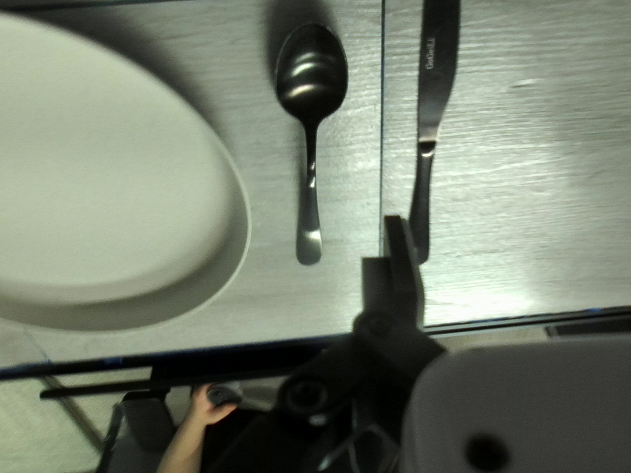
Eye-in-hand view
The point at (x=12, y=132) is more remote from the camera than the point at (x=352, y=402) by 15cm.
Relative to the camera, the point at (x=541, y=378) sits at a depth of 7cm.
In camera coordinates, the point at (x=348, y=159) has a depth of 28cm.
